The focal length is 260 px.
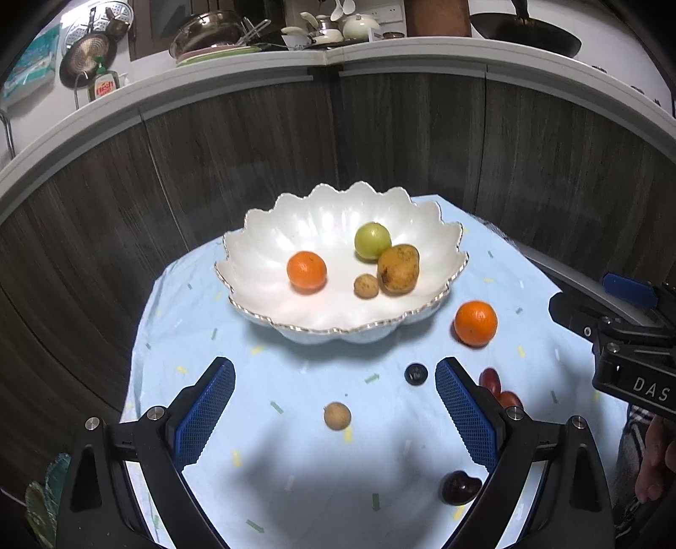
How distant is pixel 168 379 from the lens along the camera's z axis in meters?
0.226

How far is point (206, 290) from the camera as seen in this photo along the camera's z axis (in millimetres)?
331

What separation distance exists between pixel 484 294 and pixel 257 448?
291 mm

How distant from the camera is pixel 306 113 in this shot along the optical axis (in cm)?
50.9

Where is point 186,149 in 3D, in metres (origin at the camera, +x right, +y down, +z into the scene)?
(-0.267, -0.247, 0.362)

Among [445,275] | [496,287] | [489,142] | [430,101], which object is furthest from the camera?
[430,101]

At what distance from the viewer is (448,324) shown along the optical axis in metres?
0.256

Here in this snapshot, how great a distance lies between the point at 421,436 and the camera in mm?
176

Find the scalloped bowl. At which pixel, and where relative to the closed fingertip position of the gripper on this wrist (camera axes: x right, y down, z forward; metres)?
[263,236], offset (-0.099, -0.105, 0.215)

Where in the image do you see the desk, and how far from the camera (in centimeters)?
(296,455), 17.5 centimeters

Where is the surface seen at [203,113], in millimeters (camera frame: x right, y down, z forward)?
(-239, -315, 349)

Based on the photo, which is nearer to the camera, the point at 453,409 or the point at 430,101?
the point at 453,409

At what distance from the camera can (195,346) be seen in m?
0.260

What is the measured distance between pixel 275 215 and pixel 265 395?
0.828 feet

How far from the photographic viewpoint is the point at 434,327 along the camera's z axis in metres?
0.255

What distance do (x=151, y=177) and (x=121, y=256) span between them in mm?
153

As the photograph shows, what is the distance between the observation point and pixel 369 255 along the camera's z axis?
0.317 m

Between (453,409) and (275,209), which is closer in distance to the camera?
(453,409)

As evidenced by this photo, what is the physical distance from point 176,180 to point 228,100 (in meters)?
0.183
